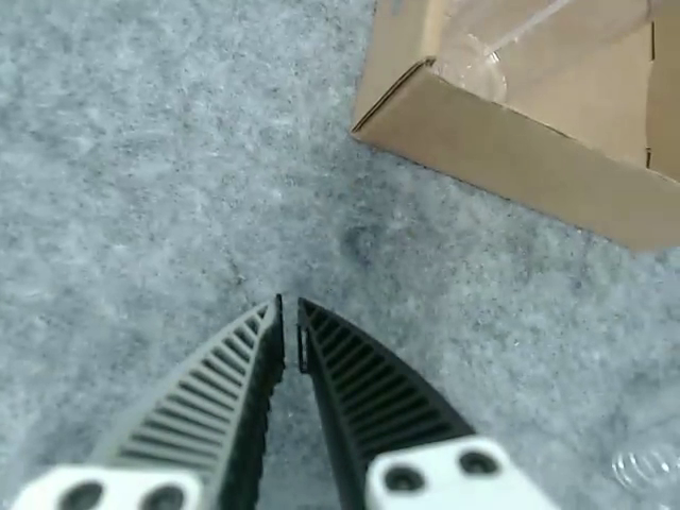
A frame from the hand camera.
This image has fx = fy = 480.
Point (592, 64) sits 22.2 cm from the camera.
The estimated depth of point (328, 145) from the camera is 17.7 cm.
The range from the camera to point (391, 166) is 18.3 cm.
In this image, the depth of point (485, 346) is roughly 18.3 cm.
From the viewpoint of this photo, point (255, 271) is 16.2 cm away.
